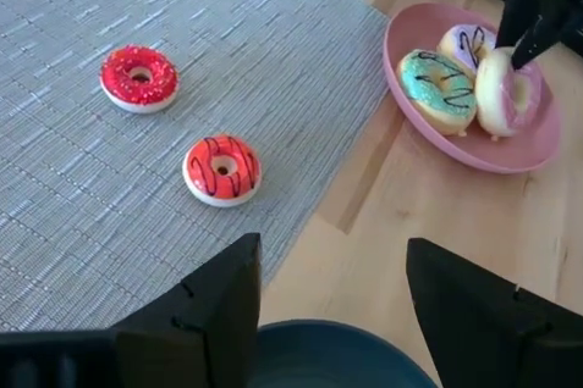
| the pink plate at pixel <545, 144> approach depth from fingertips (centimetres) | 28.7 |
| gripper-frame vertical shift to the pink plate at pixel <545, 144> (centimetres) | down: 4.1 |
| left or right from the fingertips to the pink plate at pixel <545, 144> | right |
